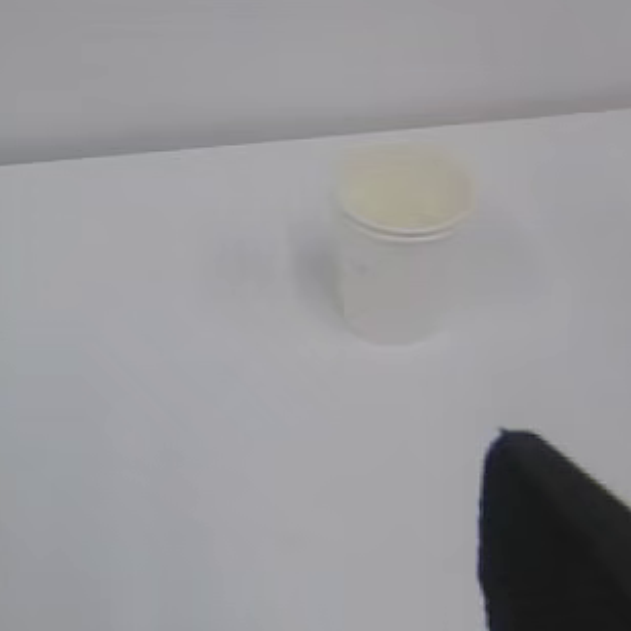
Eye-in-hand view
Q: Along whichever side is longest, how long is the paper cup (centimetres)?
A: 10.2 cm.
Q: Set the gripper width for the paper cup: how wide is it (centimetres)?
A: 5.5 cm.
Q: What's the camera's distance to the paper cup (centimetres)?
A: 51.0 cm.
